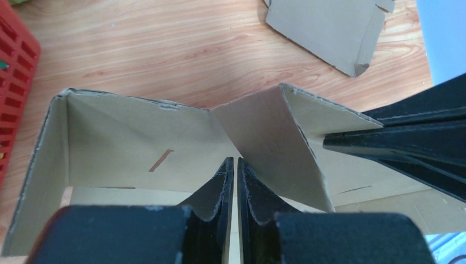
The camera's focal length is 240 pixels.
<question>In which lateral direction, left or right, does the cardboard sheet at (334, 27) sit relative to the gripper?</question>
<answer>right</answer>
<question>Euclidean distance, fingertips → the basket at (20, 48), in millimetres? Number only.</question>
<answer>248</answer>
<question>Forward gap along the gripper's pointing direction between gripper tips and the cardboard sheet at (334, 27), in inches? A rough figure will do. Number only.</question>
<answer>13</answer>
